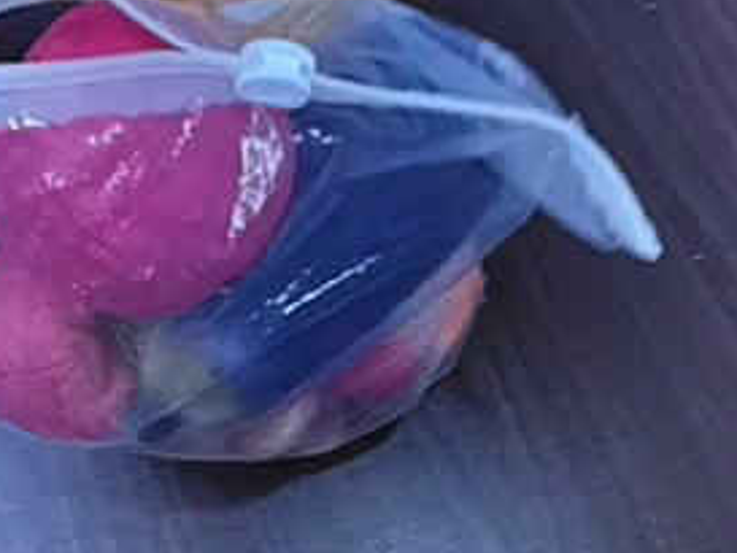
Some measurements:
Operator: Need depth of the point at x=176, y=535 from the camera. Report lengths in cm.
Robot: Approx. 34.6 cm
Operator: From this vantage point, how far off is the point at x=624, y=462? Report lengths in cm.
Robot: Approx. 36.6 cm
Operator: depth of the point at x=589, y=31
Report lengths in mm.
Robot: Approx. 451 mm
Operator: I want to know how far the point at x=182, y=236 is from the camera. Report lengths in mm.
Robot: Approx. 200 mm
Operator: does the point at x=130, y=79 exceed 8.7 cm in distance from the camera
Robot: Yes
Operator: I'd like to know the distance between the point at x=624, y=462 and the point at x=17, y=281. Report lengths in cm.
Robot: Approx. 25.8 cm
